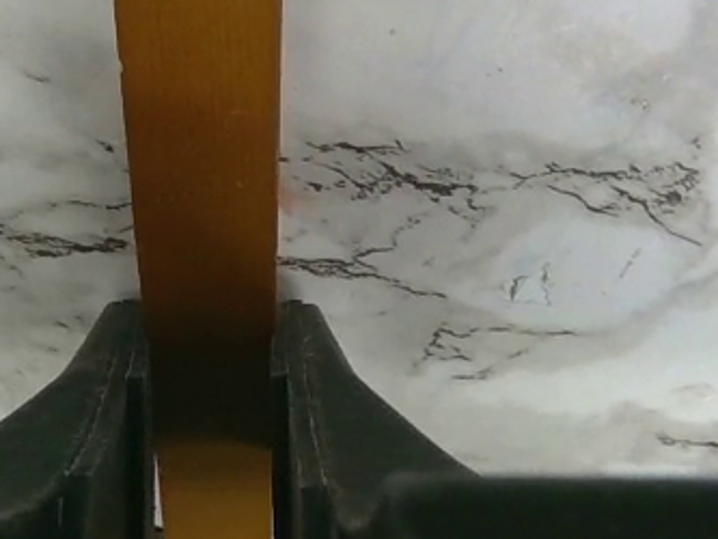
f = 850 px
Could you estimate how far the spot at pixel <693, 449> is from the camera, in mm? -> about 195mm
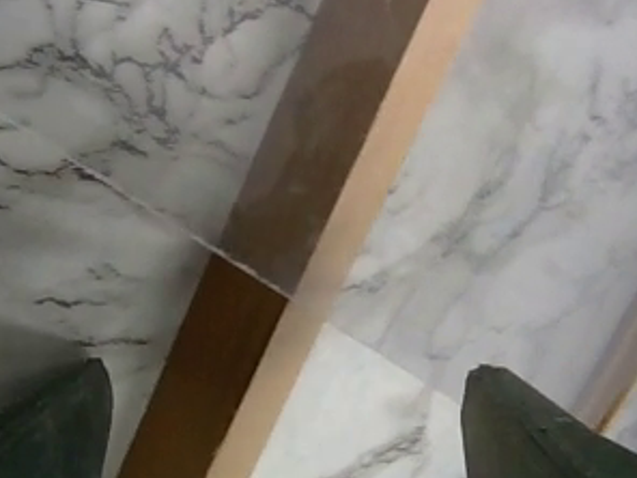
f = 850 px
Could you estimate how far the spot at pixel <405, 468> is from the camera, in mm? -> about 294mm
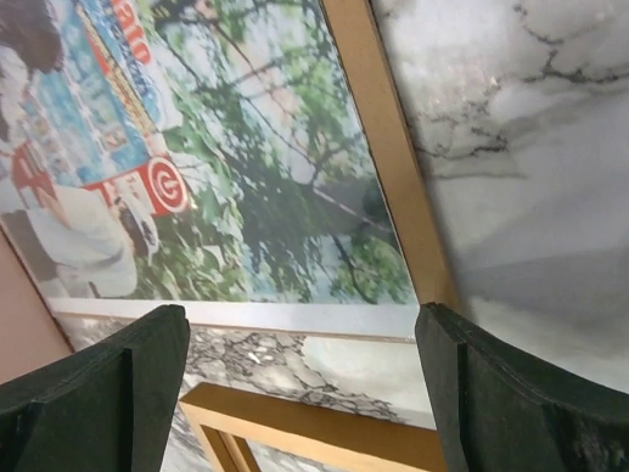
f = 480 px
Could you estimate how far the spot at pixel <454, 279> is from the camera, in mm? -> about 147mm
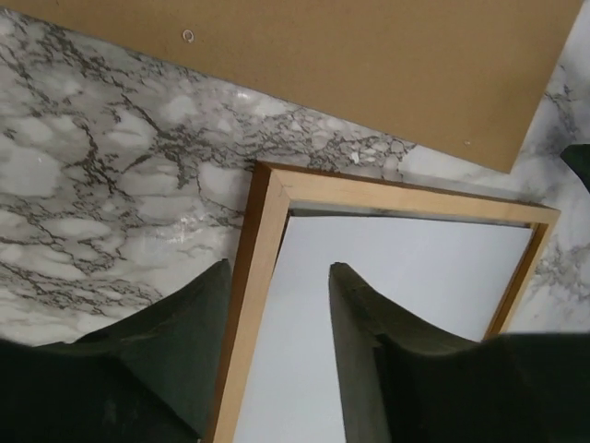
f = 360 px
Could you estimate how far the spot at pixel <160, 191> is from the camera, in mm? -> about 179mm
